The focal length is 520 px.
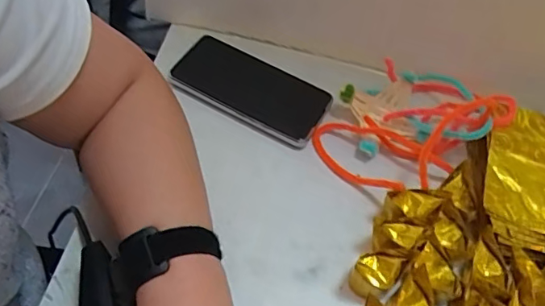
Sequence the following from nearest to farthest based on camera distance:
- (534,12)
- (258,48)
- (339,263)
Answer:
(339,263) → (534,12) → (258,48)

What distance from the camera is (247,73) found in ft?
1.82

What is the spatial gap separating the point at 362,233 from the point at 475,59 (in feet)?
0.91

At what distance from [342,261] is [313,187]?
0.08 m

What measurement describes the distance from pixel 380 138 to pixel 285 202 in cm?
11.8

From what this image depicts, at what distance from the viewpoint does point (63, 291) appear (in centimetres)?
41.6

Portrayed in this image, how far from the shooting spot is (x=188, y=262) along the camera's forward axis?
1.179 ft

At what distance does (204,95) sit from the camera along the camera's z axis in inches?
20.91

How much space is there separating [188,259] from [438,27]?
39.1 cm

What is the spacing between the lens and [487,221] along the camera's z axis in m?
0.45

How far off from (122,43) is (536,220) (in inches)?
15.05

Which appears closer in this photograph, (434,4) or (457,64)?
(434,4)

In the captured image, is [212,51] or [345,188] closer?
[345,188]

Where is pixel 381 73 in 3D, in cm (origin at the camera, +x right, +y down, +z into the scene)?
(12.0, -8.7, 57.8)

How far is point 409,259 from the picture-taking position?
0.44 metres

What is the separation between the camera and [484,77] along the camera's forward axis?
2.086 ft

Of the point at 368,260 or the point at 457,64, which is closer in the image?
the point at 368,260

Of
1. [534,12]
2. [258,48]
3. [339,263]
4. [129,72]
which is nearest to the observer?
[129,72]

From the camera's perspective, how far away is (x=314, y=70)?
58.3 centimetres

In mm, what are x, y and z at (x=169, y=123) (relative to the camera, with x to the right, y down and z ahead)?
(-82, -24, 421)

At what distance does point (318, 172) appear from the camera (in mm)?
511

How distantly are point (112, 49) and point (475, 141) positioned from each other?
35.1 centimetres

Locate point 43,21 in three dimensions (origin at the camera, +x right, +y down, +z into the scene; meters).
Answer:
(-0.141, -0.081, 0.323)
